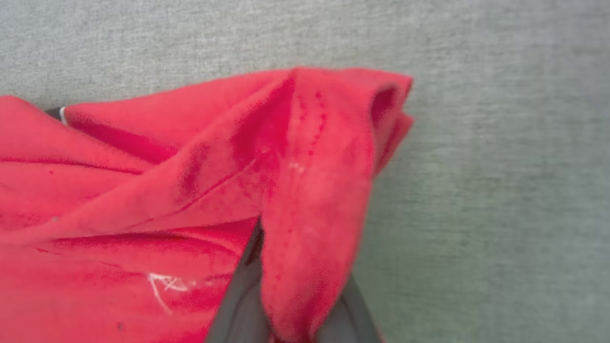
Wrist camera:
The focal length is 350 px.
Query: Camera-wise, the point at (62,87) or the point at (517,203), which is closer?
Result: The point at (517,203)
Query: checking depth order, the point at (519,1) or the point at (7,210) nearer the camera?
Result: The point at (519,1)
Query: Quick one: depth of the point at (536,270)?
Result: 10.7cm
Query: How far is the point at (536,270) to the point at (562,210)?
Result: 2.0cm
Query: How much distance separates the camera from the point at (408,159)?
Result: 11.8cm
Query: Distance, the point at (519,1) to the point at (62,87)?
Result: 18.7cm
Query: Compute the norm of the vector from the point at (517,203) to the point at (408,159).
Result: 3.6cm
